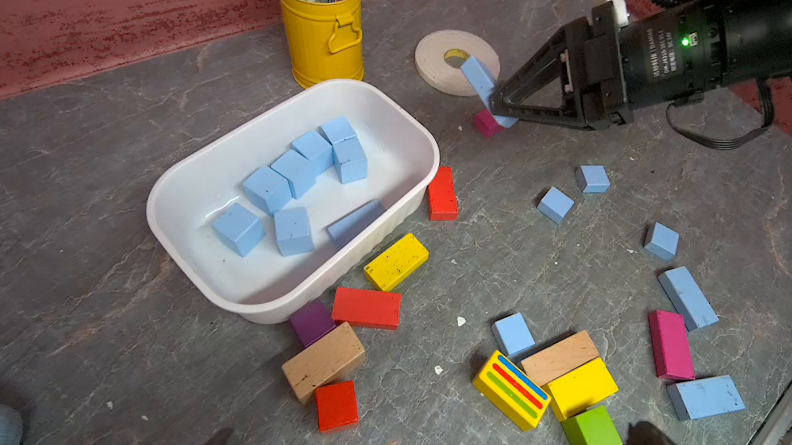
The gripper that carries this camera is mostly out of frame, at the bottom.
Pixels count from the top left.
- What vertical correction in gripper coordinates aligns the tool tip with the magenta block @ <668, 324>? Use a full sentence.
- The up/down move of the end effector in its own frame that lines it up with the magenta block @ <668, 324> is 16.8 centimeters down.
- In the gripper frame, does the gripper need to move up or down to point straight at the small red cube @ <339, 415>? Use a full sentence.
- In the end effector's frame, pointing straight at the small red cube @ <339, 415> requires the gripper to move down.
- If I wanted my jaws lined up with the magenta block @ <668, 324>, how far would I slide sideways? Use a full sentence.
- The lateral shift required before the jaws line up with the magenta block @ <668, 324> is 23.0 centimeters to the right.
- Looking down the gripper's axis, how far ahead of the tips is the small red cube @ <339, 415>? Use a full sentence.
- For the fingertips to be even with the small red cube @ <339, 415>, the arm must advance 13.8 centimeters.
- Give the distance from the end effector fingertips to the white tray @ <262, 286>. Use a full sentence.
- The gap from the gripper tips to the white tray @ <262, 286> is around 31.0 centimeters.
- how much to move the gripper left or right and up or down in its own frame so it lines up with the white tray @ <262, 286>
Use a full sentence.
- In the gripper's frame, pointing the fingers straight at the white tray @ <262, 286> calls for a shift of 16.1 centimeters to the left and 12.3 centimeters down.
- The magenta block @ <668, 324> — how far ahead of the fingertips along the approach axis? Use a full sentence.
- Depth-wise, along the approach, the magenta block @ <668, 324> lies in front of the fingers by 23.7 centimeters.
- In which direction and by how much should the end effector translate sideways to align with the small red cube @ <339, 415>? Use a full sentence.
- I need to move sideways to line up with the small red cube @ <339, 415>, and the move is 7.3 centimeters to the left.
